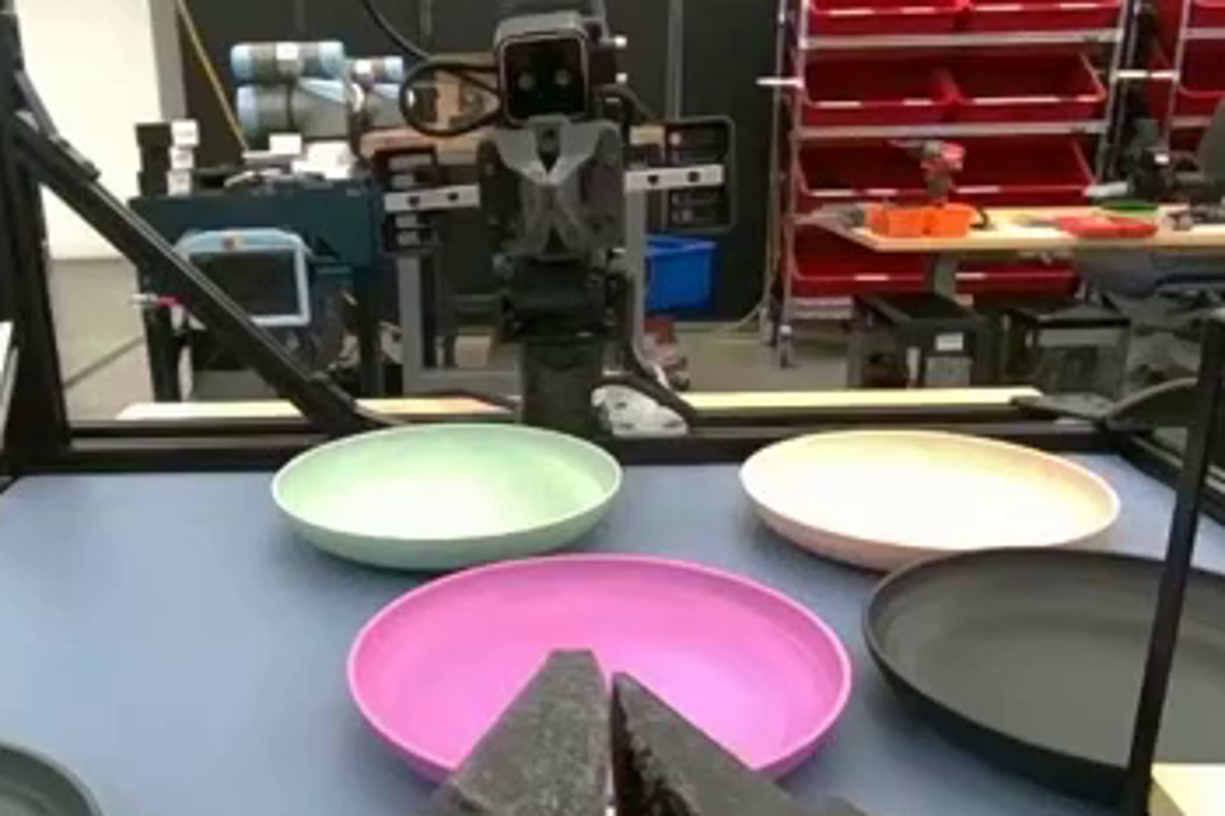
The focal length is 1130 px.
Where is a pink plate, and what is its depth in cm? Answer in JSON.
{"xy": [726, 646], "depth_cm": 46.9}
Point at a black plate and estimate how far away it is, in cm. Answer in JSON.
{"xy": [1006, 628], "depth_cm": 47.6}
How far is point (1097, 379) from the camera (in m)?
2.462
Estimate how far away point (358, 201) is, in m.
2.360
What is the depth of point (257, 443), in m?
0.739
